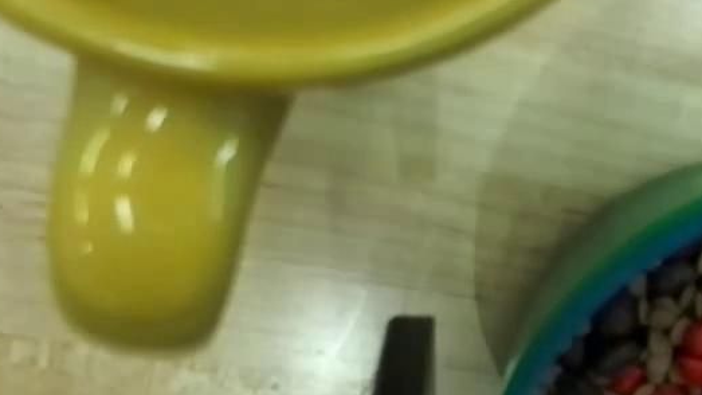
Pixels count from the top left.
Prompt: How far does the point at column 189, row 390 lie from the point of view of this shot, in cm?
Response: Approximately 21.6 centimeters.

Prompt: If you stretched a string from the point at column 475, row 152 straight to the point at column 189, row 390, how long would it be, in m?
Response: The distance is about 0.080 meters.

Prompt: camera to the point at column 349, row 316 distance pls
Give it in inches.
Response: 8.3 inches, roughly.

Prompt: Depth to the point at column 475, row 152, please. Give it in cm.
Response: Maybe 19.9 centimeters.

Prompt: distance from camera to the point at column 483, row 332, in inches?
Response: I'd say 8.3 inches.

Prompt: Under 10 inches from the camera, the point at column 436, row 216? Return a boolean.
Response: True

